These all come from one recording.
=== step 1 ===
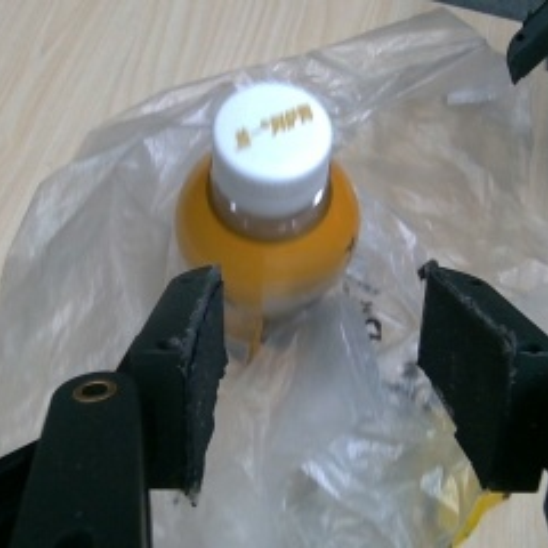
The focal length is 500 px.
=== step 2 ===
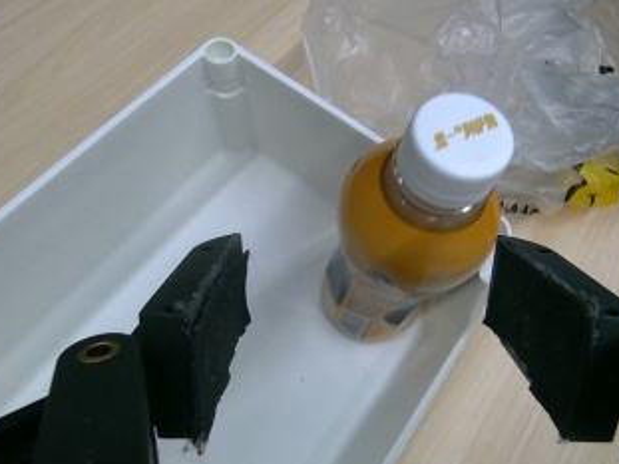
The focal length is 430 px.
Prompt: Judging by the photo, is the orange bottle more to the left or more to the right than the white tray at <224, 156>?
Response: Right.

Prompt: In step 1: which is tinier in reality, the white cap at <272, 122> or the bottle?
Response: The white cap.

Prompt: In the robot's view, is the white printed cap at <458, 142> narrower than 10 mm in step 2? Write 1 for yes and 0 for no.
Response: 0

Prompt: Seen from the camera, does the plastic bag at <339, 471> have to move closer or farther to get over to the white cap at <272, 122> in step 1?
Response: Closer.

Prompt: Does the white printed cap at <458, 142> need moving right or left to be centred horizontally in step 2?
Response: Left.

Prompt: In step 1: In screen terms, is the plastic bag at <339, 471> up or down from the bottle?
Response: Down.

